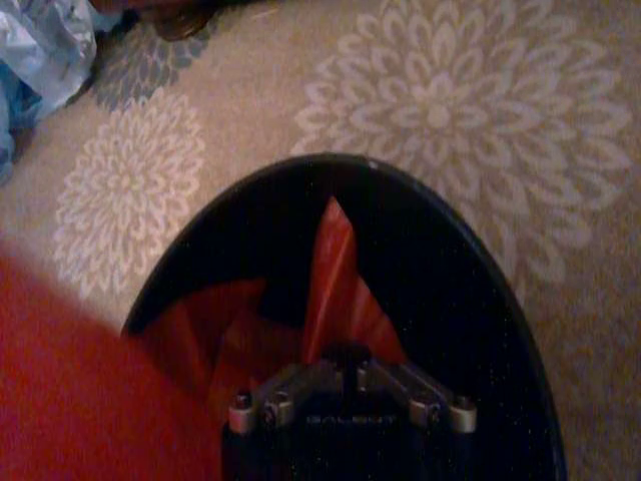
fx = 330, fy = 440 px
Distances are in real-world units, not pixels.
**Question:** How far is it from the spot at pixel [292, 87] over to the spot at pixel [130, 248]?
**Answer:** 34.4 cm

**Question:** How far is it from the spot at pixel [135, 224] over to the spot at pixel [102, 160]?
**Answer:** 16.9 cm

**Question:** How far is it from the spot at pixel [237, 22] over to the spot at pixel [461, 82]?
**Answer:** 45.4 cm

**Question:** Which one is farther, camera-wise: the spot at pixel [130, 248] or the spot at pixel [237, 22]?
**Answer:** The spot at pixel [237, 22]

**Question:** How much further from the camera does the spot at pixel [112, 53] appear to be than the spot at pixel [461, 82]?
**Answer:** 27.3 cm

**Question:** How far from the camera would you say the spot at pixel [135, 224] is?
**Answer:** 56.1 cm

**Question:** What depth does the camera see the spot at pixel [102, 160] at?
**Answer:** 64.0 cm

